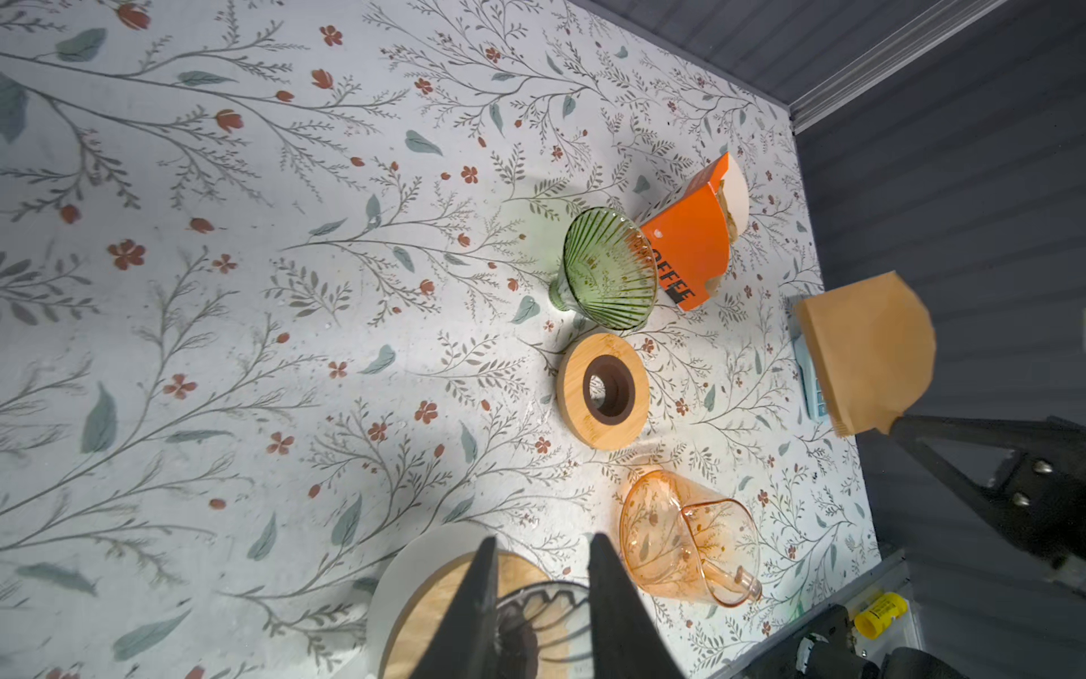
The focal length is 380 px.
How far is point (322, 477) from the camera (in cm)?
25.4
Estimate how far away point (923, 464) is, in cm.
24.9
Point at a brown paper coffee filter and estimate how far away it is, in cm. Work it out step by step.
Pixel: (865, 323)
Edge pixels: (853, 284), (896, 418)
Size in the image = sqrt((896 - 853)**2 + (418 - 284)**2) = 141 px
True size ~ 9.1 cm
Distance from the camera = focal length * true size / size in the image = 380 * 9.1 / 141 = 24.5 cm
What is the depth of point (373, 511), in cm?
26.5
